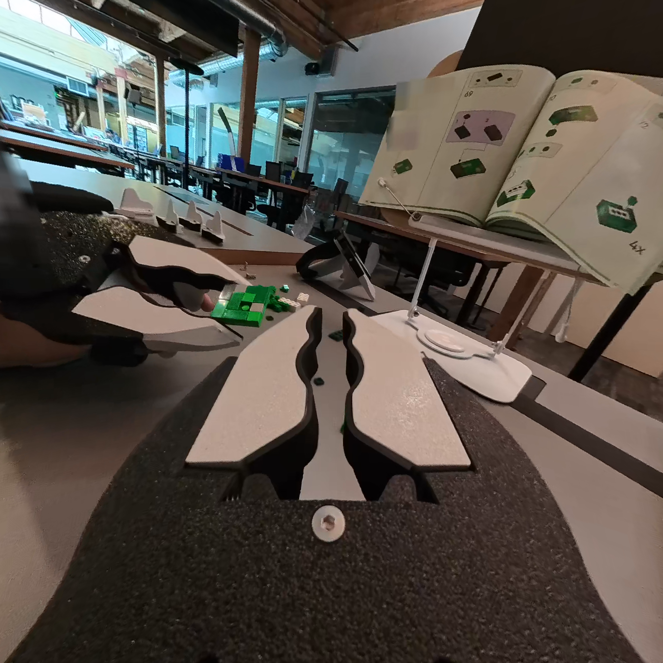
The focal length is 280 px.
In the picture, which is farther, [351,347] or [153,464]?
[351,347]

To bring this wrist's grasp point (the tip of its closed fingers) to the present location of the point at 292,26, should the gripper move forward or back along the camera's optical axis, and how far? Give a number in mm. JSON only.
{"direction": "forward", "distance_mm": 4161}

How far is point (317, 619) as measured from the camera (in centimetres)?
3.9

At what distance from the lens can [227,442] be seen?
0.219ft

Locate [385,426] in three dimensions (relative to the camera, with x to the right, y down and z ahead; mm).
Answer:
(14, 24, 71)

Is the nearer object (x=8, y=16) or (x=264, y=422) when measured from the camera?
(x=264, y=422)

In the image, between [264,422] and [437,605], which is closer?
[437,605]

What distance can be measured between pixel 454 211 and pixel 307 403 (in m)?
0.35

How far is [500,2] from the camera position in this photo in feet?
1.12

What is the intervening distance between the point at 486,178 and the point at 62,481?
17.93 inches

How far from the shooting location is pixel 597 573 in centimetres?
16.9

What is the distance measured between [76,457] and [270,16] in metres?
5.78

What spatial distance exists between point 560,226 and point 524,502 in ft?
1.02

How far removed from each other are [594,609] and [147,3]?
584.2 centimetres

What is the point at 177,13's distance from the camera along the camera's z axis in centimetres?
365.2

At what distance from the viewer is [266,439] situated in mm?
68

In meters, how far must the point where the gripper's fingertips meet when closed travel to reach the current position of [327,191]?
4.82

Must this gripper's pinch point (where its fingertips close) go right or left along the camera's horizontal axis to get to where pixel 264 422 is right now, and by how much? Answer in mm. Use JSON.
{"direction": "left", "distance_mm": 18}

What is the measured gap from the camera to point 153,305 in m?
0.17

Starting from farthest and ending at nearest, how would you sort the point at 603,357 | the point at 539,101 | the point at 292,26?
1. the point at 292,26
2. the point at 603,357
3. the point at 539,101

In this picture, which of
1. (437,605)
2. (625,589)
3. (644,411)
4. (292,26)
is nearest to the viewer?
(437,605)

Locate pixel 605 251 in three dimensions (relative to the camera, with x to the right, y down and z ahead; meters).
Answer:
(0.263, -0.077, 0.267)

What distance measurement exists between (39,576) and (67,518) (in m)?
0.02

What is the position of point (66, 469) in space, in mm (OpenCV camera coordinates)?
(-148, 77, 155)

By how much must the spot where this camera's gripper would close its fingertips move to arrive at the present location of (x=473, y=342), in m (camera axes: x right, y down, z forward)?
(0.233, 0.028, 0.313)

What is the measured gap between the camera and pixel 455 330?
0.49 metres

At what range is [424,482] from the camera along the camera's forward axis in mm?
61
